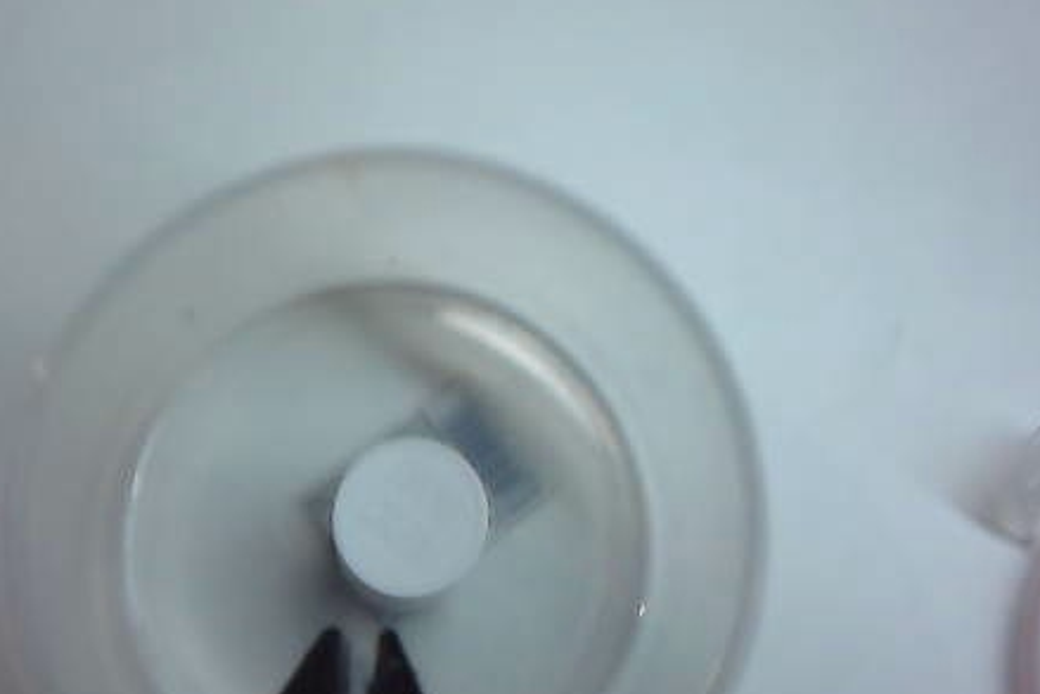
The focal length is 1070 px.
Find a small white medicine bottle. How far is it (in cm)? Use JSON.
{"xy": [411, 519], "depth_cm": 22.0}
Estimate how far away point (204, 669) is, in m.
0.268
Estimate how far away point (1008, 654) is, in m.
0.278
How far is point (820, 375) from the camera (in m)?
0.309
